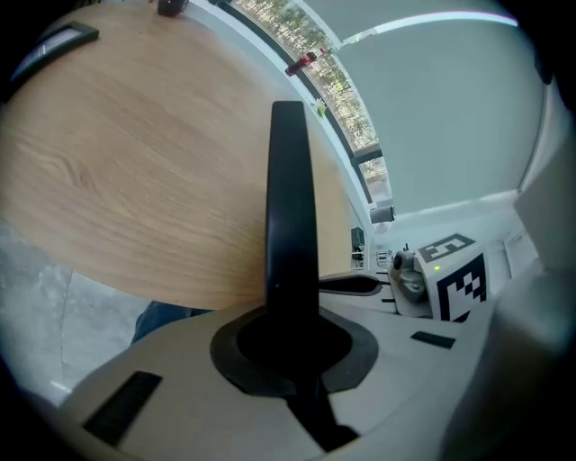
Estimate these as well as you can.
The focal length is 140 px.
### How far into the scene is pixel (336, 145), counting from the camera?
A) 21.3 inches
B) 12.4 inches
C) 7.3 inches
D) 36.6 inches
D

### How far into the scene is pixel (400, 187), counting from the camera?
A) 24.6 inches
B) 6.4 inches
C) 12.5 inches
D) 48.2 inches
D

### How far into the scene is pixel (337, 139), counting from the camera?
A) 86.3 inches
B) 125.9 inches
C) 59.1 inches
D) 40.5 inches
D

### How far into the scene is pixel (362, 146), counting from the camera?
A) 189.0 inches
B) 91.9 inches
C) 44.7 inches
C

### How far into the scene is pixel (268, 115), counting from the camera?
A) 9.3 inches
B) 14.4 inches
A

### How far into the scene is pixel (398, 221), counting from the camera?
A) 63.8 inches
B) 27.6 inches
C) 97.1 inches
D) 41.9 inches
A

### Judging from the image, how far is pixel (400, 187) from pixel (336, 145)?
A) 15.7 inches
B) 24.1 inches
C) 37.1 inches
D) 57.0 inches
C

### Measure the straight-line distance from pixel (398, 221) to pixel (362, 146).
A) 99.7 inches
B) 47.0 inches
B

